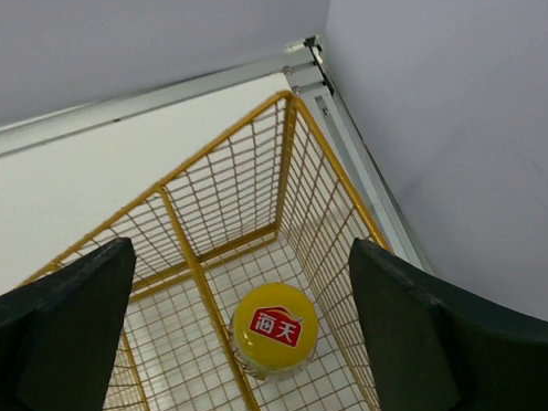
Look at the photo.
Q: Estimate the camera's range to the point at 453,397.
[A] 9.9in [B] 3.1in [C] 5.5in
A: [B] 3.1in
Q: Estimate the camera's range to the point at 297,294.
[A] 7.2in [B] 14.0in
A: [A] 7.2in
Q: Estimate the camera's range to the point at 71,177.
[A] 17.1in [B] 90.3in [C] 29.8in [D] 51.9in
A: [A] 17.1in
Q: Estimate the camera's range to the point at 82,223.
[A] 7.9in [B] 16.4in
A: [B] 16.4in
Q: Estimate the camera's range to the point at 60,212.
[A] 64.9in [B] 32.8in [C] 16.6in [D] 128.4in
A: [C] 16.6in
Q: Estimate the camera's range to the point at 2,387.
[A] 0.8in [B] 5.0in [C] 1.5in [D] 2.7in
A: [D] 2.7in
